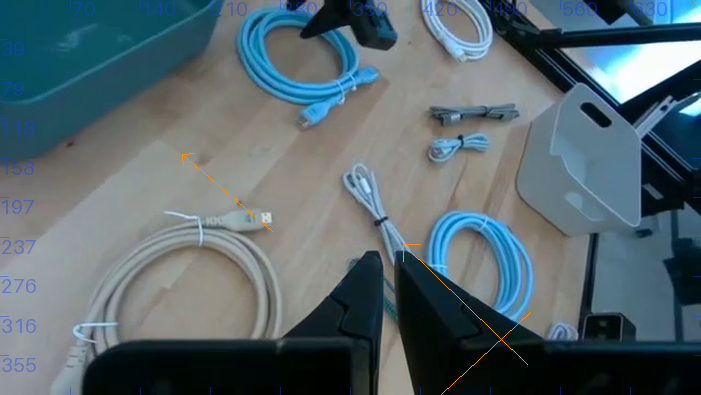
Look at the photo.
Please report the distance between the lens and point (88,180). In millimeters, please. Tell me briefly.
Depth: 279 mm.
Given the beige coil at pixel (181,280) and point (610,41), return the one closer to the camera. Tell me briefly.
The beige coil at pixel (181,280) is closest.
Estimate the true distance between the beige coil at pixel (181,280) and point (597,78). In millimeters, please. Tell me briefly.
Somewhere around 810 mm.
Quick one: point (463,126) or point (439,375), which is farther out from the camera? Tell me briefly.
That's point (463,126).
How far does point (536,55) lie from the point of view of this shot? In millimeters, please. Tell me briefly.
The camera is 634 mm from point (536,55).
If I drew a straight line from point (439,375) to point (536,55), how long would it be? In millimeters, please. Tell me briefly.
Around 713 mm, point to point.
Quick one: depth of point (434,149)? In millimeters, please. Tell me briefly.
It's roughly 440 mm from the lens.
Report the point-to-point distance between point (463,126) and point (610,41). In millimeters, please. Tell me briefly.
Close to 317 mm.
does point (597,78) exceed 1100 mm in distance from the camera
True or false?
False
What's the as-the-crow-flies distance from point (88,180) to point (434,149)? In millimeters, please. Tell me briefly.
Roughly 353 mm in a straight line.
